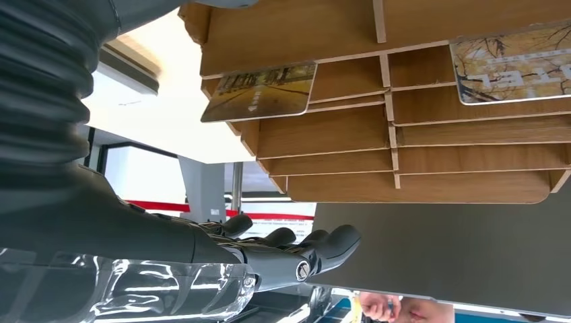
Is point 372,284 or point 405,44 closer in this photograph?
point 405,44

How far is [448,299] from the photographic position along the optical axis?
0.245 metres

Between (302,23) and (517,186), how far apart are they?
0.181m

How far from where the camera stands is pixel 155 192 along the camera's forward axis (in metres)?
3.668

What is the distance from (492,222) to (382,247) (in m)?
0.099

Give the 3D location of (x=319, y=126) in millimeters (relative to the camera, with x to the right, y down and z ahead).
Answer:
(26, -29, 213)

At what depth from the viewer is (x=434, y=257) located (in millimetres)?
265

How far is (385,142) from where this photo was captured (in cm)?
18.8

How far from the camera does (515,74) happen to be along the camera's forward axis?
0.105 meters

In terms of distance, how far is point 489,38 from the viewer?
11.8 cm

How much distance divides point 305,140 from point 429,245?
16.3 centimetres

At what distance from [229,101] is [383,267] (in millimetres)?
225

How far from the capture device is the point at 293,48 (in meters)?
0.146

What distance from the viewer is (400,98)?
170 mm

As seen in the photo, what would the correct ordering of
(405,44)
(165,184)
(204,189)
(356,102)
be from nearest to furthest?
(405,44) → (356,102) → (204,189) → (165,184)

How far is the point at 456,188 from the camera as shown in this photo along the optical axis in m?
0.210

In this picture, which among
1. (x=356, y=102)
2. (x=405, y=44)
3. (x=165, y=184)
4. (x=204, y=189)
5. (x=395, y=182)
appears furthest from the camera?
(x=165, y=184)

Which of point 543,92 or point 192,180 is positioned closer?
point 543,92

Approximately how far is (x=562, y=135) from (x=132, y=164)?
380.9cm

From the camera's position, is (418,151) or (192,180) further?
(192,180)

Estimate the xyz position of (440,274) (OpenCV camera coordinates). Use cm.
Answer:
(13.9, 9.8, 25.7)

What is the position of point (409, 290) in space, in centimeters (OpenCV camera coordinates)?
(11.4, 11.4, 26.3)

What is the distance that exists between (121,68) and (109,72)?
0.012 metres
